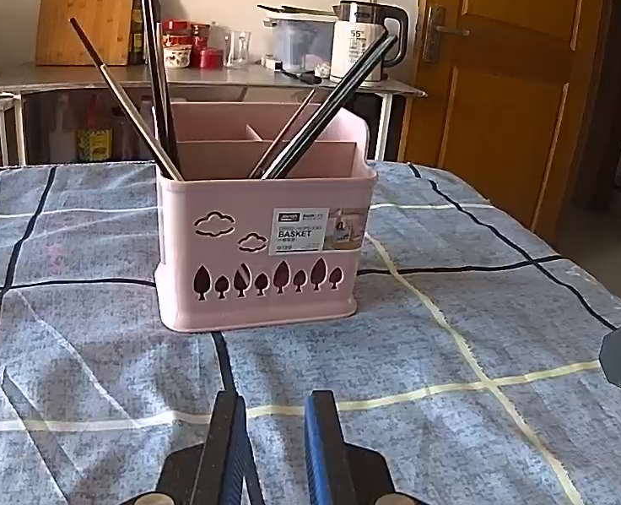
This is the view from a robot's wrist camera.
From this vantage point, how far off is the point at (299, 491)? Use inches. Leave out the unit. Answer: 9.5
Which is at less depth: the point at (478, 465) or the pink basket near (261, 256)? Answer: point at (478, 465)
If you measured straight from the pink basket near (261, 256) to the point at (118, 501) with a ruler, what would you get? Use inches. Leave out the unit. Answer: 7.3
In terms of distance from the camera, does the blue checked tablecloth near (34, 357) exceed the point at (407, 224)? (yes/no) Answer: No
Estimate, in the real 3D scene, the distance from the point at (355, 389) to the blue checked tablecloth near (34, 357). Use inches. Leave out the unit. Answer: 8.2
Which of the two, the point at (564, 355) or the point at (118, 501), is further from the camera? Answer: point at (564, 355)
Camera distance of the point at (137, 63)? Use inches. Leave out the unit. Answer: 60.7
